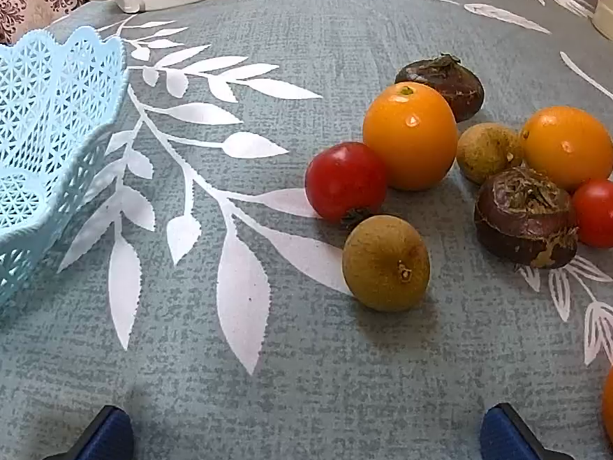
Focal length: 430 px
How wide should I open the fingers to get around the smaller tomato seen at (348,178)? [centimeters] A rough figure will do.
3
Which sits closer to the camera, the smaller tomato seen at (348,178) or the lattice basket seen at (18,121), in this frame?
smaller tomato
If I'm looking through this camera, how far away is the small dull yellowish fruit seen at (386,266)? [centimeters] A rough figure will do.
12
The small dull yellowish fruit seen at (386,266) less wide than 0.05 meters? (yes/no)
yes
